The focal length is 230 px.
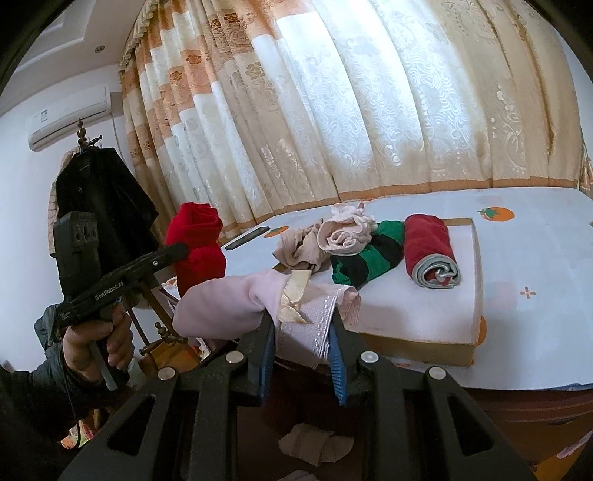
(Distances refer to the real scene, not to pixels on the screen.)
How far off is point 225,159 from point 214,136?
0.407 feet

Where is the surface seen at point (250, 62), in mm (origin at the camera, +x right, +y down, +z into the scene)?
(-182, -717, 608)

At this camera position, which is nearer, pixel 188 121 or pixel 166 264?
pixel 166 264

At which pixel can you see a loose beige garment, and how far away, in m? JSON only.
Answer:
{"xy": [315, 442], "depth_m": 0.221}

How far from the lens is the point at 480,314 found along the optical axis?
0.142 metres

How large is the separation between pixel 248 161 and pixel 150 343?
1401 mm

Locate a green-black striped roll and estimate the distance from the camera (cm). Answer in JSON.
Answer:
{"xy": [370, 252], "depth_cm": 30.7}

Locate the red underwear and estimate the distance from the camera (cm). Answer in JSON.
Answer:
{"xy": [196, 244], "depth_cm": 22.4}

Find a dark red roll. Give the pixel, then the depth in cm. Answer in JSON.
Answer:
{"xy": [430, 248], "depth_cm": 23.0}

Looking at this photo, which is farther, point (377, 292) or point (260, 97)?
point (260, 97)

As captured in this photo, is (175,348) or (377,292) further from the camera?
(175,348)

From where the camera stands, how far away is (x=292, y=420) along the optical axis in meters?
0.284

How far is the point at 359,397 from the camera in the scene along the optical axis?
64 millimetres

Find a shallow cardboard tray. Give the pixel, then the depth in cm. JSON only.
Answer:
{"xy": [437, 346], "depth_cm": 14.0}

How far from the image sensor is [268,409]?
12.41 inches

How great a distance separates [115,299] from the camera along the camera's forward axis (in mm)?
152

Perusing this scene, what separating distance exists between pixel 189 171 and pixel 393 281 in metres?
1.243

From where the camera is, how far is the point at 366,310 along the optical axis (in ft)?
0.823

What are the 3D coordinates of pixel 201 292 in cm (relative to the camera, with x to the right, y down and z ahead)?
(-6.4, 2.4, 13.8)

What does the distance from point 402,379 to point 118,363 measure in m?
0.289

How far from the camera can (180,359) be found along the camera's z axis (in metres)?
1.339

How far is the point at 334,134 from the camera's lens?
627mm
